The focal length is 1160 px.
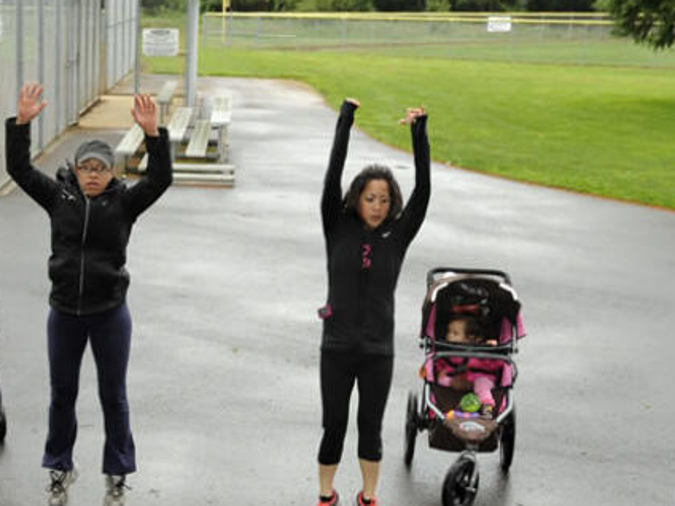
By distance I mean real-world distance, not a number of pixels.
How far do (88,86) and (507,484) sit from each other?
20.3 m

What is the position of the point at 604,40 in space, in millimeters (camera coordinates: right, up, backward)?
(12132, 9954, -57961)

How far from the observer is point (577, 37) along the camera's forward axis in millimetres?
58070

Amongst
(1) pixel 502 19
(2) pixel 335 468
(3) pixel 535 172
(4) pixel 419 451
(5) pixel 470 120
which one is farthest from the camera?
(1) pixel 502 19

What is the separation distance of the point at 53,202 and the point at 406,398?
341 cm

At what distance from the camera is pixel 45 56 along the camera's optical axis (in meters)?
18.0

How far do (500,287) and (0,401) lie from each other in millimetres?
2960

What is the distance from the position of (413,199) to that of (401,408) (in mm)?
2642

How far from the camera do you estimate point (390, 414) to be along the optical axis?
314 inches

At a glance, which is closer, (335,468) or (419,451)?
(335,468)

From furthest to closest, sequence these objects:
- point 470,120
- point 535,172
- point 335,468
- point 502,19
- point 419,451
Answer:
point 502,19
point 470,120
point 535,172
point 419,451
point 335,468

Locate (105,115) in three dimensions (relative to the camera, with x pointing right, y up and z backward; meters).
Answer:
(-5.14, 3.09, -25.45)

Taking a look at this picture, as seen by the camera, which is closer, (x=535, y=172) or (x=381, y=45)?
(x=535, y=172)

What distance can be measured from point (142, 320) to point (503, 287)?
3808mm

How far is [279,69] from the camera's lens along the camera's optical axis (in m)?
41.0

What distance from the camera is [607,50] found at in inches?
2182

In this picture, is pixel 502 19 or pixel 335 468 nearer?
pixel 335 468

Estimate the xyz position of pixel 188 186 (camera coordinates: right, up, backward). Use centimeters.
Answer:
(-211, 94, -1640)

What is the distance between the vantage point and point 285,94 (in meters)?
31.9

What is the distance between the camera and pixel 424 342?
6.89 m

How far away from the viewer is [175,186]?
16.3m

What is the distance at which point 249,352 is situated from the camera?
29.8 feet

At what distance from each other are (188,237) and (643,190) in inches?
309
